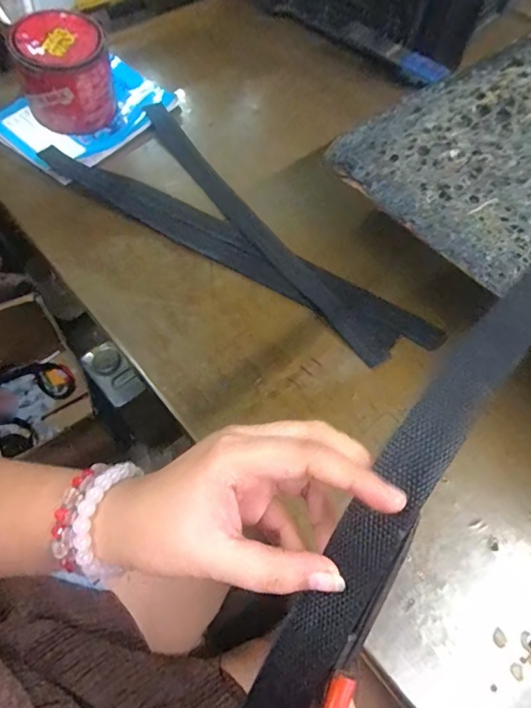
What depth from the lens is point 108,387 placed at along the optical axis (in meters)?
0.944

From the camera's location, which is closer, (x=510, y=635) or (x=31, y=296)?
(x=510, y=635)

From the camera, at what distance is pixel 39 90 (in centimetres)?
54.4

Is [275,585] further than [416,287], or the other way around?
[416,287]

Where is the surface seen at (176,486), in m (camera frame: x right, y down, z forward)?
(-0.040, 0.060, 0.206)

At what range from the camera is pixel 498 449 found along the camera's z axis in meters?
0.411

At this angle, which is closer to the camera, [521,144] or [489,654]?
[489,654]

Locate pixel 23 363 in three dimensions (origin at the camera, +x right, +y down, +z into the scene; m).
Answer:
(-0.633, 0.026, 1.184)

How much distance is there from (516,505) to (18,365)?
1172 mm

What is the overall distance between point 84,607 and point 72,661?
0.205 feet

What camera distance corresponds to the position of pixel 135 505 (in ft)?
0.700

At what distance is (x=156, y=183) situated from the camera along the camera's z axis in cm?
56.6

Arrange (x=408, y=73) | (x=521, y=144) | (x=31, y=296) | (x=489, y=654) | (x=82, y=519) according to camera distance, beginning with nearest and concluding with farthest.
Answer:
(x=82, y=519) → (x=489, y=654) → (x=521, y=144) → (x=408, y=73) → (x=31, y=296)

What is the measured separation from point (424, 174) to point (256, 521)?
0.359m

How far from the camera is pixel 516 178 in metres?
0.428

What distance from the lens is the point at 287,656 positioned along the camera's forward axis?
0.666ft

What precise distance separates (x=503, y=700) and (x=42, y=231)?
0.616 metres

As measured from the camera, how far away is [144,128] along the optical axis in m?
0.595

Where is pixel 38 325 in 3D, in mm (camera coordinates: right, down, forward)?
(-553, -71, 1105)

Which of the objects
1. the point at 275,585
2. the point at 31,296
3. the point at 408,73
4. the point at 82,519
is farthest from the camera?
the point at 31,296

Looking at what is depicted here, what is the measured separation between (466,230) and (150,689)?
0.464 m

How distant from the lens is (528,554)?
14.76 inches

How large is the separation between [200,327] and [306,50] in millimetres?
545
